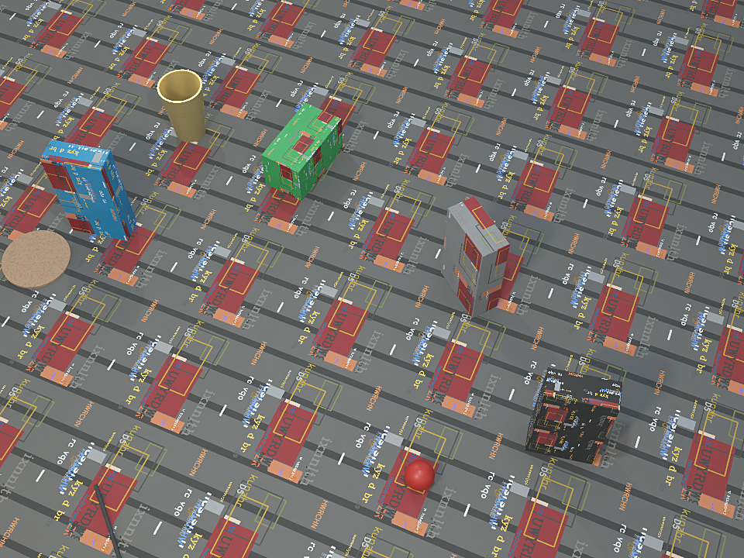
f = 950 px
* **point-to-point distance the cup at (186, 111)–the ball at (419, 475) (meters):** 0.68
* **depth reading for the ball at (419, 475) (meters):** 1.22
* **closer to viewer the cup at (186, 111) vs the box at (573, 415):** box
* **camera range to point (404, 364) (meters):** 1.35
